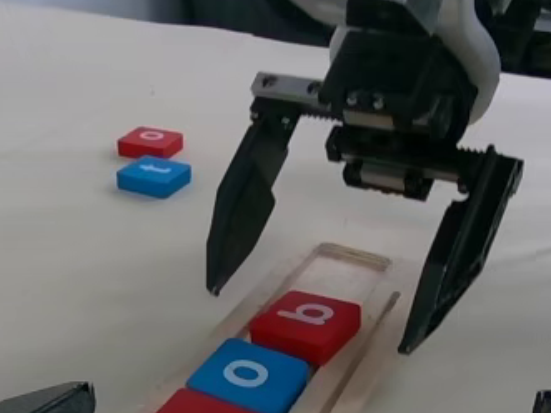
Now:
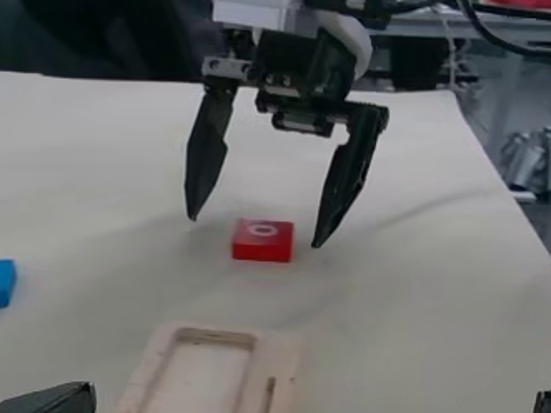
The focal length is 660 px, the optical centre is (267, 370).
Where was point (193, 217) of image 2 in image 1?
hidden
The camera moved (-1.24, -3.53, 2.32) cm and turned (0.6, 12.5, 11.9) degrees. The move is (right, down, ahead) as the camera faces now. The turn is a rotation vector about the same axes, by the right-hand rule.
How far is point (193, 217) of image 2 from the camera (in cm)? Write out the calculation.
In image 1: hidden, so can't triangulate
Depth ~ 36.6 cm
